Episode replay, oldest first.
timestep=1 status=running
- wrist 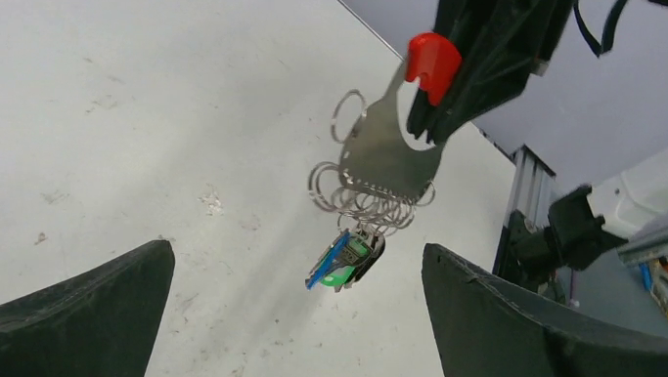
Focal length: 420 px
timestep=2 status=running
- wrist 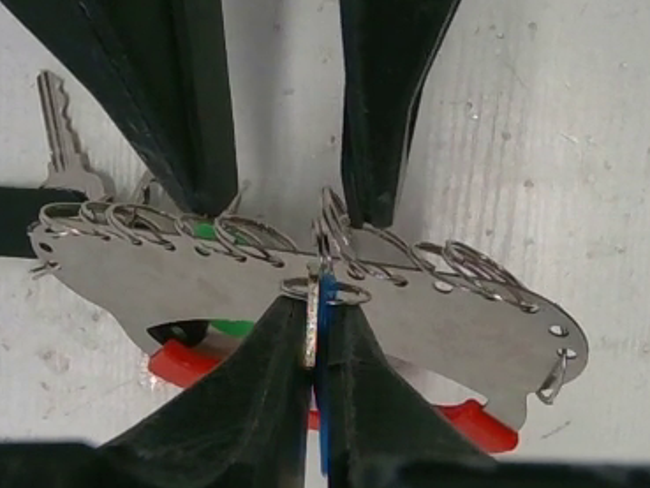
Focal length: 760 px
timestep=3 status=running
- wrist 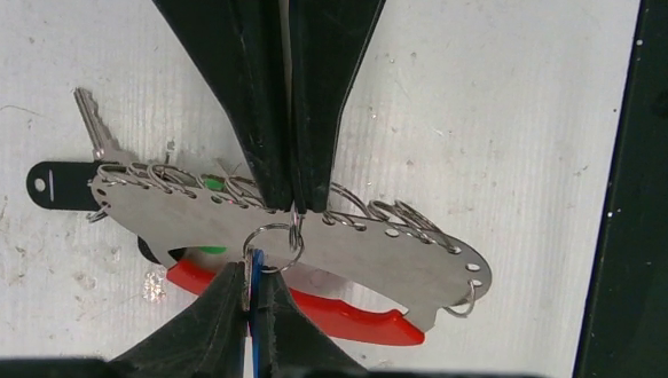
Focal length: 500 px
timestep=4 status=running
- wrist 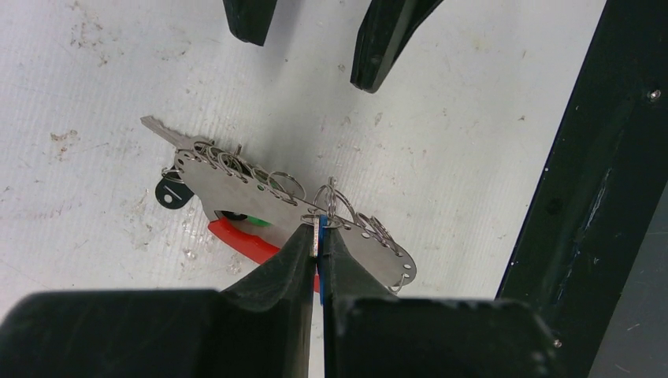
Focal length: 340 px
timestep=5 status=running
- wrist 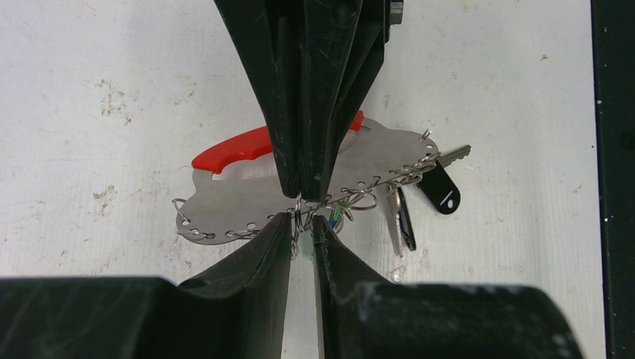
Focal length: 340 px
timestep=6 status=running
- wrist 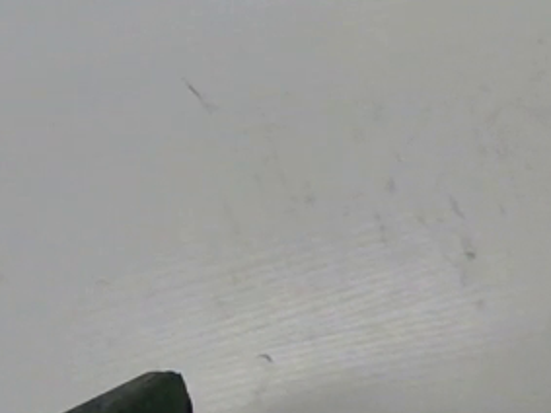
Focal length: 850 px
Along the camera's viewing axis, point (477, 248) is 357 mm out.
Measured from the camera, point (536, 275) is 352 mm away.
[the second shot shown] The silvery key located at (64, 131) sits 241 mm from the camera.
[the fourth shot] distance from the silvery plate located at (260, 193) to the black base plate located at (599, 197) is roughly 305 mm
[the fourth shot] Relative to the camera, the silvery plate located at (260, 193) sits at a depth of 195 mm.
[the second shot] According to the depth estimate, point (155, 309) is 218 mm from the camera.
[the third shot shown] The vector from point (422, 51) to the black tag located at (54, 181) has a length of 182 mm.
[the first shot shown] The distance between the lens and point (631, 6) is 685 mm.
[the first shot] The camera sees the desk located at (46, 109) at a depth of 376 mm.
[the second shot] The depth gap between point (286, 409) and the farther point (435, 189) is 153 mm.
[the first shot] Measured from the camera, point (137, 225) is 368 mm away.
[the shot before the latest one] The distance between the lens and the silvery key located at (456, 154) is 242 mm.
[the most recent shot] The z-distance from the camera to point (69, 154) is 377 mm.
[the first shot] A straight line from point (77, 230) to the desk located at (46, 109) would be 125 mm long.
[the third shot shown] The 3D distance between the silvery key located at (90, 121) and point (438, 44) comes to 167 mm.
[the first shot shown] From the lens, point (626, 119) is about 778 mm away.
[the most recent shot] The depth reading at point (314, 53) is 378 mm.
